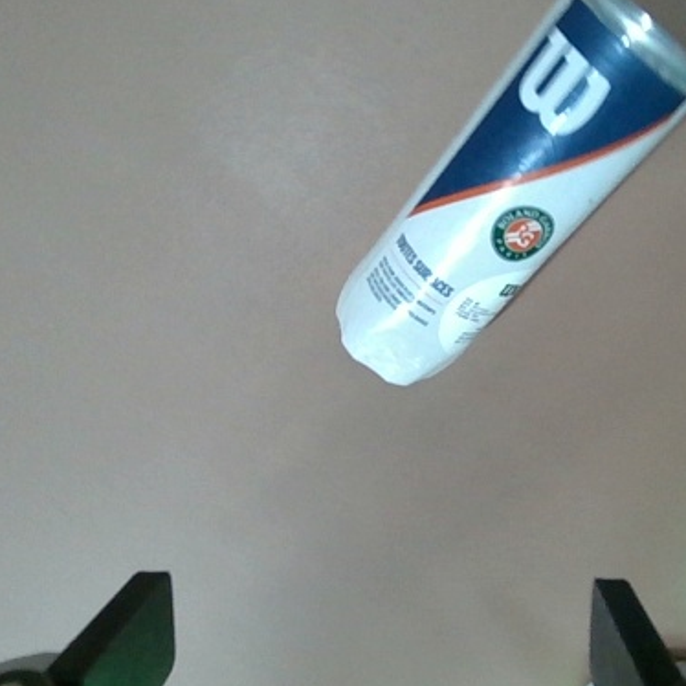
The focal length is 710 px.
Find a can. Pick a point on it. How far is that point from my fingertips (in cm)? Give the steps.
Where the fingertips would meet: pixel (383, 617), depth ≈ 16.4 cm
Can: pixel (598, 85), depth ≈ 28.4 cm
Ahead = object depth - fingertip depth = 28.4 - 16.4 = 12.0 cm
Right of the fingertips ≈ 7.9 cm
Down from the fingertips ≈ -16.8 cm
Distance = √(ahead² + right² + down²) = √(12.0² + 7.9² + (-16.8)²) = 22.1 cm
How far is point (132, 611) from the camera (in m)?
0.13
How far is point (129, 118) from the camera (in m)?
0.42
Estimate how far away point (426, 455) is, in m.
0.49
